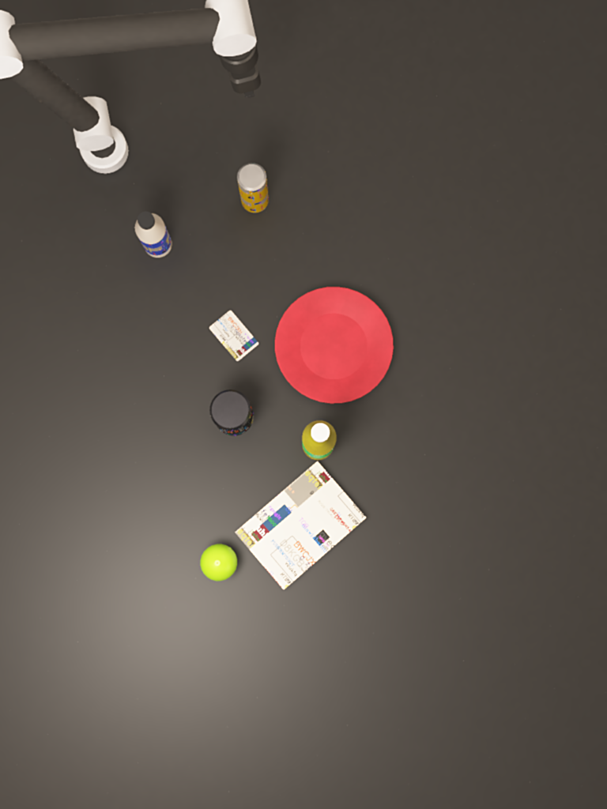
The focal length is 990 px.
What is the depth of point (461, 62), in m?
1.974
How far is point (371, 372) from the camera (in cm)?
188.3
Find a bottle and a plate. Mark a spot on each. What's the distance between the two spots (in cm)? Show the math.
Bottle: pixel (318, 440), depth: about 164.7 cm
Plate: pixel (333, 344), depth: about 189.8 cm
Difference in the image plane: about 17.7 cm
Depth difference = 189.8 - 164.7 = 25.1 cm
Distance = sqrt(difference in the image plane^2 + depth difference^2) = sqrt(17.7^2 + 25.1^2) = 30.7 cm
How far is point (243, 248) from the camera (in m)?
1.925
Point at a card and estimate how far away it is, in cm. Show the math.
Pixel: (233, 336)
Edge pixels: (220, 319), (248, 352)
Size in pixels = sqrt((248 - 220)^2 + (352 - 319)^2) = 43 px
Physical size: about 8.4 cm
Distance = focal length * physical size / size in pixels = 990 * 8.4 / 43 = 193.4 cm
